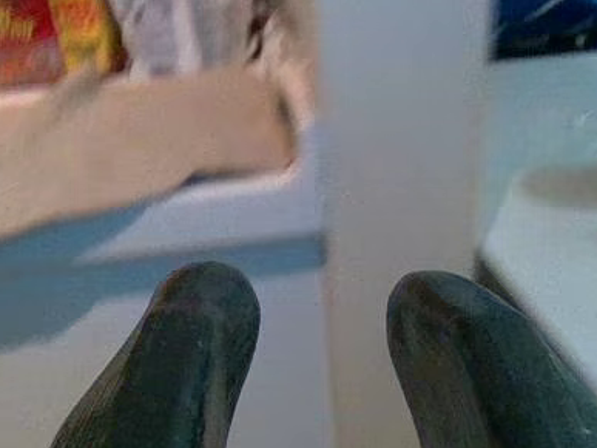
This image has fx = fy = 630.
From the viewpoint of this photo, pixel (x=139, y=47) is 66 centimeters away.
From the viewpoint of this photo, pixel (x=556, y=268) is 44 centimeters away.
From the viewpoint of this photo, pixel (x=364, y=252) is 38 centimeters away.
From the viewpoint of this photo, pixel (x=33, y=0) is 64 centimeters away.
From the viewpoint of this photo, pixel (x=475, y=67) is 33 centimeters away.
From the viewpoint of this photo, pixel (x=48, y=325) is 39 centimeters away.
